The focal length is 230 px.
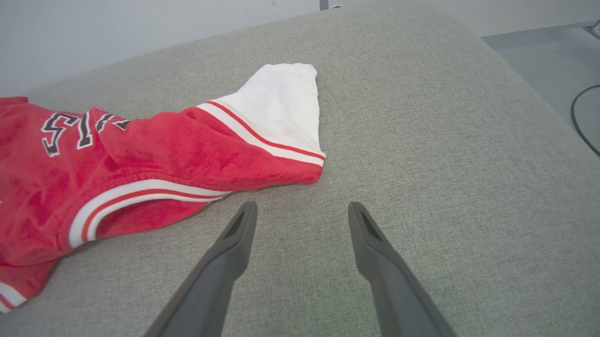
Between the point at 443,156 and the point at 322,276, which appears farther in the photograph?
the point at 443,156

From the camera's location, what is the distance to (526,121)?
207mm

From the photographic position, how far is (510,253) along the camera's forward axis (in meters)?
0.156

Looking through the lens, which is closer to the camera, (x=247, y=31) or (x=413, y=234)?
(x=413, y=234)

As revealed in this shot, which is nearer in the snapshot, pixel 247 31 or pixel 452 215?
pixel 452 215

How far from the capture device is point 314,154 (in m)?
0.193

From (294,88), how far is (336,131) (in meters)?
0.059

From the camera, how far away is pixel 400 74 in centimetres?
24.6

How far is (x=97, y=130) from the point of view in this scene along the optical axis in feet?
0.576

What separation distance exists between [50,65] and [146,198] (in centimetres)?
63.8

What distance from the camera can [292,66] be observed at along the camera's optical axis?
0.790ft

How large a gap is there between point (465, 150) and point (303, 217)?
0.494 feet

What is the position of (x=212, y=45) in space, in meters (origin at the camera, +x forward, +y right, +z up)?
(0.327, -0.126, 0.201)

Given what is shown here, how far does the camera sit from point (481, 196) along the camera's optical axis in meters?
0.176

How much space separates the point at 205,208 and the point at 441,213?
186 millimetres

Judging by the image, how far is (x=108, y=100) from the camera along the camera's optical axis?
280 millimetres

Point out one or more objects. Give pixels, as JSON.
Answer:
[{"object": "cable", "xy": [573, 119]}]

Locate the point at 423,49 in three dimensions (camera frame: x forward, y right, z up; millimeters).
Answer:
(269, 146, 162)
